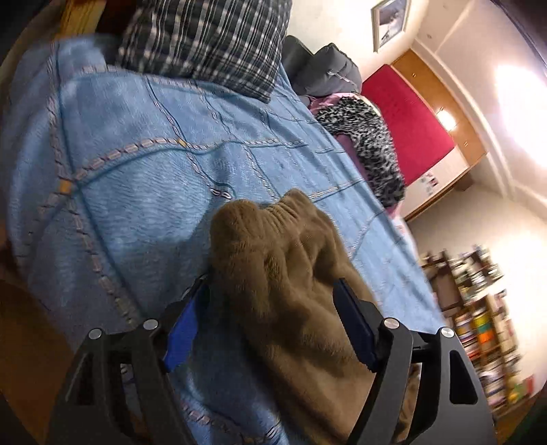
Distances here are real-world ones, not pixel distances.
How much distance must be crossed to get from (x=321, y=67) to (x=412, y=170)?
2.825m

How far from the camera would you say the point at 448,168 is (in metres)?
2.730

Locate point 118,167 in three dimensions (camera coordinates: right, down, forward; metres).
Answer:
(-0.111, -0.043, 0.120)

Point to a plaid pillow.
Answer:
[205, 41]

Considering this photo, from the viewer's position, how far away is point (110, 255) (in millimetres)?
101

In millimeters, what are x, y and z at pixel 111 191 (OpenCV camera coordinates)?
(-109, -24, 112)

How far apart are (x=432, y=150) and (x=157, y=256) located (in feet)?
12.844

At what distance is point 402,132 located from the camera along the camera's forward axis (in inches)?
107.38

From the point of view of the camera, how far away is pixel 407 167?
2903 millimetres

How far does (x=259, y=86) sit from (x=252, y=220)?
1.452ft

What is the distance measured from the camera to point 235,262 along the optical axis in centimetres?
11.7

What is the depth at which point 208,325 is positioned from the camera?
0.399 ft

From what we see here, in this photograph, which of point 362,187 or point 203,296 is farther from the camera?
point 362,187

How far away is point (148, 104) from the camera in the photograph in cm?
16.5

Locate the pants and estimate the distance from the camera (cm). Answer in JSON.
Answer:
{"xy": [280, 274], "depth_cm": 13.3}

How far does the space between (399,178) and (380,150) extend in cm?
18.8

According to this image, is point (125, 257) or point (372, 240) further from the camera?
point (372, 240)

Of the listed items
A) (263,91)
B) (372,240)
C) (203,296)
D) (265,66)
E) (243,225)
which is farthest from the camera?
(372,240)

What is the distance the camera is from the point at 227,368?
113 mm
